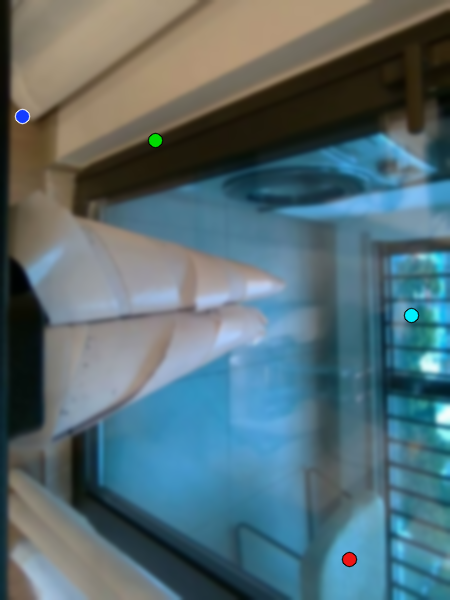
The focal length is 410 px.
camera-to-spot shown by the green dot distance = 37.1 in
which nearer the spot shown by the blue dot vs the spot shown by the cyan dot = the spot shown by the cyan dot
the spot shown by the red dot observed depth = 27.1 in
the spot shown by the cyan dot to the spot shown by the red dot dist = 16.1 in
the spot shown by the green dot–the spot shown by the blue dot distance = 18.4 in
